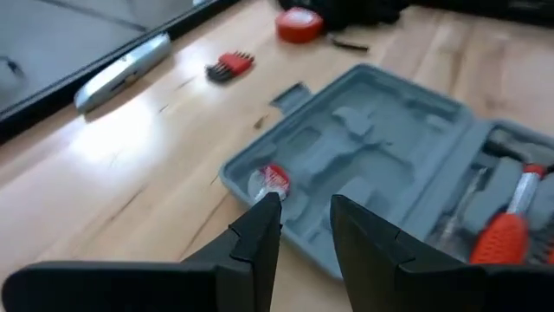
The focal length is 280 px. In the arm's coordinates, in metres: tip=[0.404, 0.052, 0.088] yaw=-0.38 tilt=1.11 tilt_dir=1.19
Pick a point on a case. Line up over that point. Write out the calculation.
Case: pixel (380, 148)
Where the gripper would land: (298, 290)
Error right in the picture: about 0.076 m
Error up in the picture: about 0.110 m
Picture right, in the arm's axes = (cos(yaw), sin(yaw)) = (cos(-0.38), sin(-0.38)) = (0.929, -0.371)
Picture up, in the arm's axes = (-sin(yaw), cos(yaw)) = (0.371, 0.929)
Move = error right * picture right + error up * picture up = 0.076 * (0.929, -0.371) + 0.110 * (0.371, 0.929) = (0.111, 0.074) m
New position = tip + move = (0.404, 0.052) + (0.111, 0.074) = (0.515, 0.126) m
Distance to move = sqrt(0.111^2 + 0.074^2) = 0.133 m
Lined up already (within 0.02 m)? 0.133 >= 0.02, so no
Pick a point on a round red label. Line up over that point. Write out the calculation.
Round red label: pixel (273, 178)
Where the gripper would land: (298, 290)
Error right in the picture: about -0.016 m
Error up in the picture: about 0.079 m
Picture right, in the arm's axes = (cos(yaw), sin(yaw)) = (cos(-0.38), sin(-0.38)) = (0.929, -0.371)
Picture up, in the arm's axes = (-sin(yaw), cos(yaw)) = (0.371, 0.929)
Move = error right * picture right + error up * picture up = -0.016 * (0.929, -0.371) + 0.079 * (0.371, 0.929) = (0.014, 0.079) m
New position = tip + move = (0.404, 0.052) + (0.014, 0.079) = (0.418, 0.131) m
Distance to move = sqrt(0.014^2 + 0.079^2) = 0.080 m
Lined up already (within 0.02 m)? 0.080 >= 0.02, so no
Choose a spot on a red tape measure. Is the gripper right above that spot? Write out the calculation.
Red tape measure: pixel (298, 24)
Where the gripper would land: (298, 290)
Error right in the picture: about 0.016 m
Error up in the picture: about 0.329 m
Picture right, in the arm's axes = (cos(yaw), sin(yaw)) = (cos(-0.38), sin(-0.38)) = (0.929, -0.371)
Picture up, in the arm's axes = (-sin(yaw), cos(yaw)) = (0.371, 0.929)
Move = error right * picture right + error up * picture up = 0.016 * (0.929, -0.371) + 0.329 * (0.371, 0.929) = (0.137, 0.300) m
New position = tip + move = (0.404, 0.052) + (0.137, 0.300) = (0.541, 0.352) m
Distance to move = sqrt(0.137^2 + 0.300^2) = 0.330 m
Lined up (within 0.02 m)? 0.330 >= 0.02, so no
